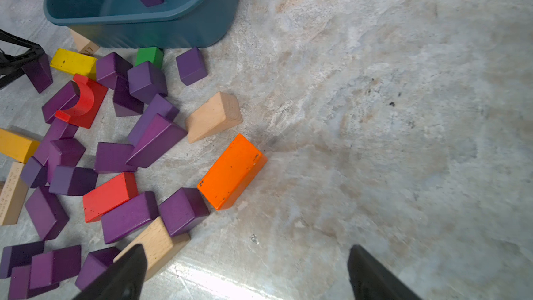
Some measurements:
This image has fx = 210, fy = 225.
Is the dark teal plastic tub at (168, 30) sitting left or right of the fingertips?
Left.

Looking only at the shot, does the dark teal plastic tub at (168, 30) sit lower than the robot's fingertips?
No.

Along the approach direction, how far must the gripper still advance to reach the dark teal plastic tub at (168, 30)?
19.4 centimeters.

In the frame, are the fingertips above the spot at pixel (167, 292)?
Yes.

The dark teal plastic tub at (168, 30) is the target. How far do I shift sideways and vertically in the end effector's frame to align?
Left: 9.5 centimeters; up: 8.5 centimeters.

